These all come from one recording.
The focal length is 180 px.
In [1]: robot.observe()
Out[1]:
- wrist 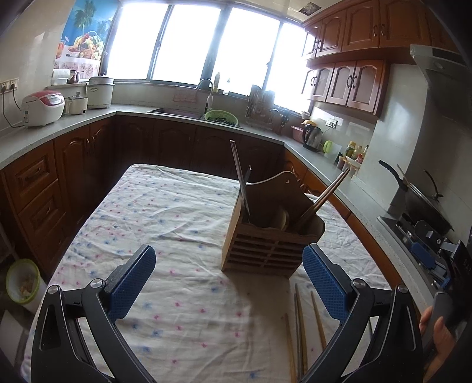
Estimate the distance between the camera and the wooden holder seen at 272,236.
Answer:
About 26.5 centimeters.
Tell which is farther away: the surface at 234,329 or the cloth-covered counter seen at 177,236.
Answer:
The cloth-covered counter seen at 177,236.
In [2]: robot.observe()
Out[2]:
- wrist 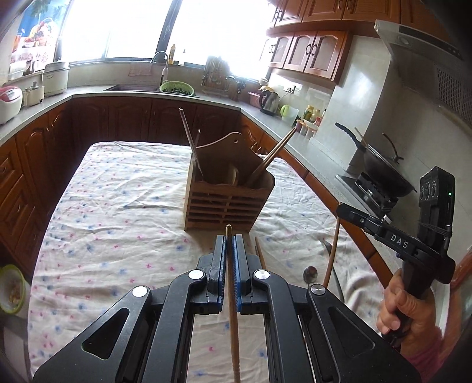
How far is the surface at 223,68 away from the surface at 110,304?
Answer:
About 189.2 centimeters.
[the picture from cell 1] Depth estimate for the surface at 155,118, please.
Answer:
About 124.7 centimeters.
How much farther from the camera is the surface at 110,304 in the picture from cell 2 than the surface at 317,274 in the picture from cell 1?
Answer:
10.1 centimeters.
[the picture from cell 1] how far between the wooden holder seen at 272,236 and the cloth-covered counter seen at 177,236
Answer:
About 19.3 centimeters.
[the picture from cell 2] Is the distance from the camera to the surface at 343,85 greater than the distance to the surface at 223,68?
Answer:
No.
